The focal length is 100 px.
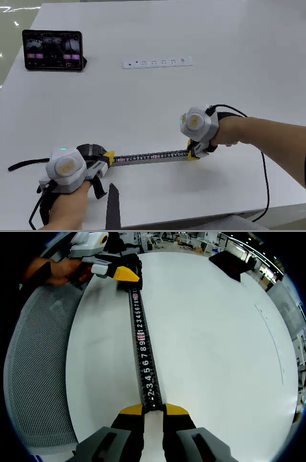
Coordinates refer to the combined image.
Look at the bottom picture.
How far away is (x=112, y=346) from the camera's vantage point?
15.6 centimetres

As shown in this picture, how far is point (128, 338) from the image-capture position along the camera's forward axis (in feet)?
0.523

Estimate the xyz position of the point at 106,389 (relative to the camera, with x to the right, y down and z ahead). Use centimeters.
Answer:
(-7.3, 5.4, 13.4)

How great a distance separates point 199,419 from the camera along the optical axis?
115 mm

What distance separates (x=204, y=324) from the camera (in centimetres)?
16.2

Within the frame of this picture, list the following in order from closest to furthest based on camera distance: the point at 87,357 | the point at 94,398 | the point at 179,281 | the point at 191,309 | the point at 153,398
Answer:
the point at 153,398 → the point at 94,398 → the point at 87,357 → the point at 191,309 → the point at 179,281

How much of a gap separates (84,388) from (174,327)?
0.184 metres

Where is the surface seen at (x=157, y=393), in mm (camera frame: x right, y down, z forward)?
(3, 45, 111)

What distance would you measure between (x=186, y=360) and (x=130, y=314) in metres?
0.122

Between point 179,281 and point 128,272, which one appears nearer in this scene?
point 128,272

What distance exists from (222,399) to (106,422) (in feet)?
0.606

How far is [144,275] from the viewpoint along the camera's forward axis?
225 mm

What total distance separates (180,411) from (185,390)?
0.047 metres

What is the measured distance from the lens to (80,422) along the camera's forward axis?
0.113 metres

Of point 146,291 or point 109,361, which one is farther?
point 146,291

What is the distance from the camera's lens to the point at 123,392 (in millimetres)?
132

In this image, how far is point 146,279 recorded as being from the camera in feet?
0.709

